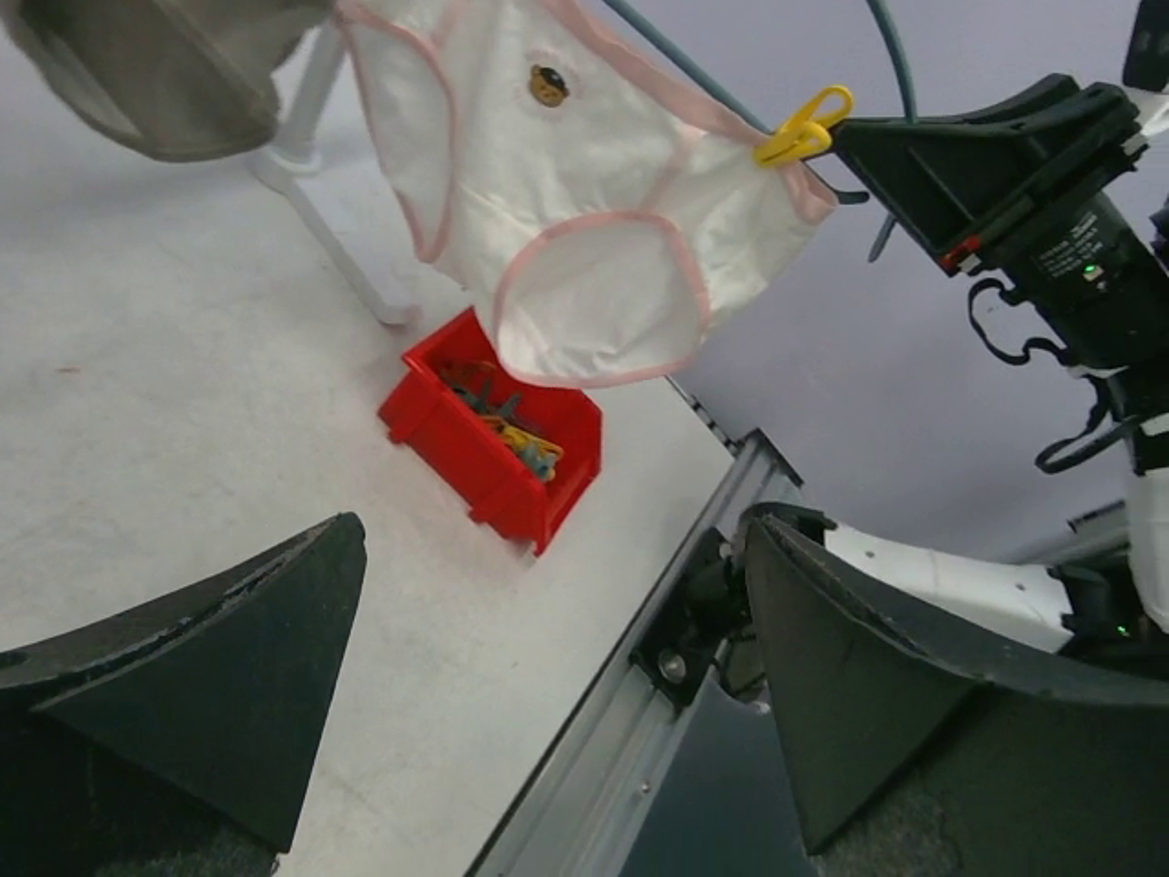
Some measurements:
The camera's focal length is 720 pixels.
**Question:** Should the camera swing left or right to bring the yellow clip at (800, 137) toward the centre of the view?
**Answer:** Right.

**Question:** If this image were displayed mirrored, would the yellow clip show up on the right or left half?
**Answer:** Left.

